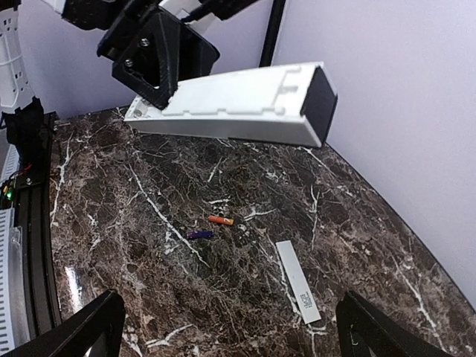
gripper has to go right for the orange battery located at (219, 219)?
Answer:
no
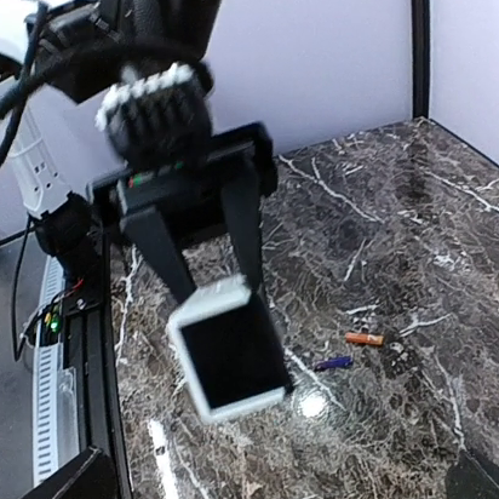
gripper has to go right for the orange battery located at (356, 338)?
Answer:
yes
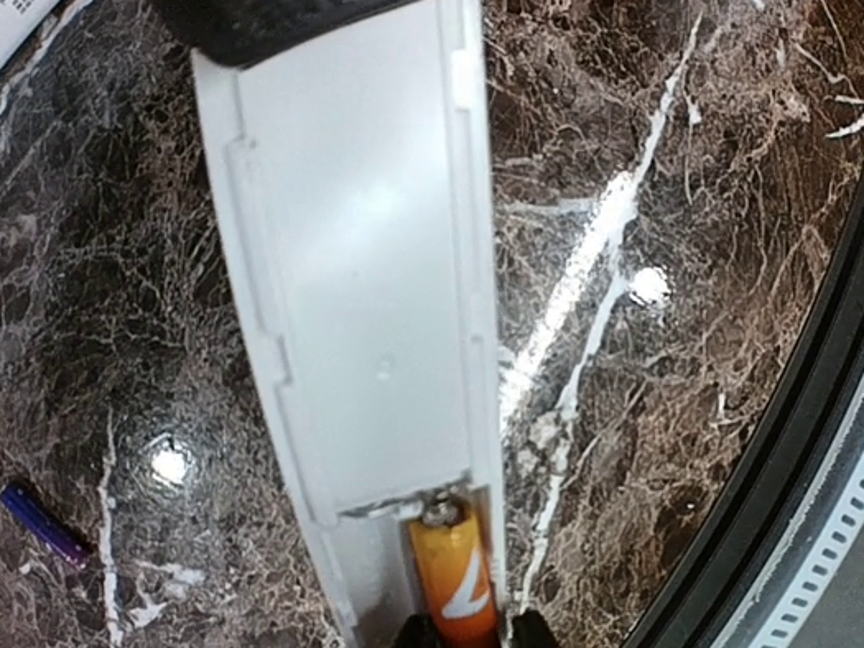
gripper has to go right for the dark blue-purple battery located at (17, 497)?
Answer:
no
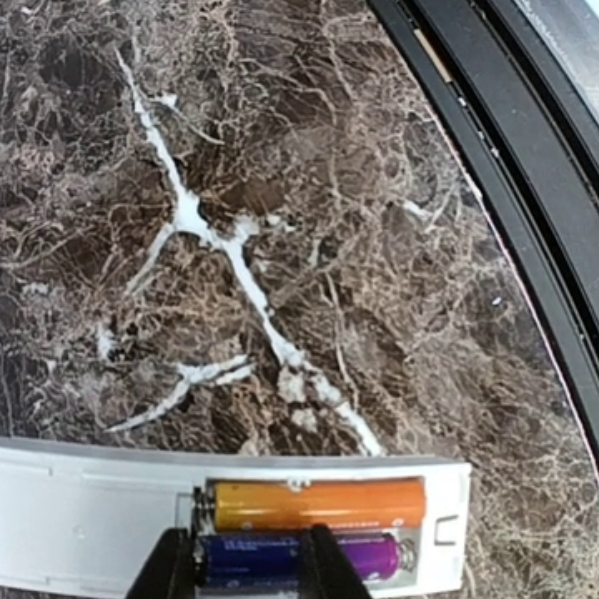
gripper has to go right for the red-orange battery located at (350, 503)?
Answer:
yes
